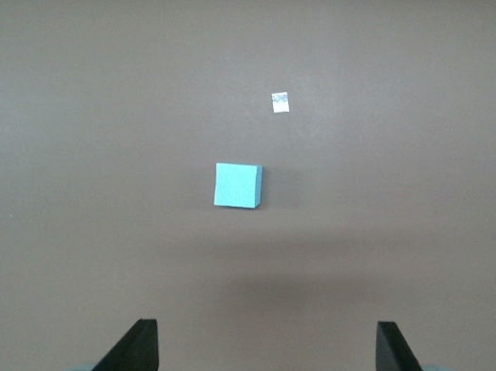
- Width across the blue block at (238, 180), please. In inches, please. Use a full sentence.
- The blue block at (238, 180) is roughly 2.5 in across.
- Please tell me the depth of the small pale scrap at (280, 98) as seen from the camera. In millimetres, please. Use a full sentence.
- The distance from the camera to the small pale scrap at (280, 98) is 577 mm.
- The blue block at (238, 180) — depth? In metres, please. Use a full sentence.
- Along the camera's viewing axis, the blue block at (238, 180) is 0.531 m out.
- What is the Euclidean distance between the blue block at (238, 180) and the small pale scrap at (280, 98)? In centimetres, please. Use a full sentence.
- The distance separating the blue block at (238, 180) and the small pale scrap at (280, 98) is roughly 14.7 cm.
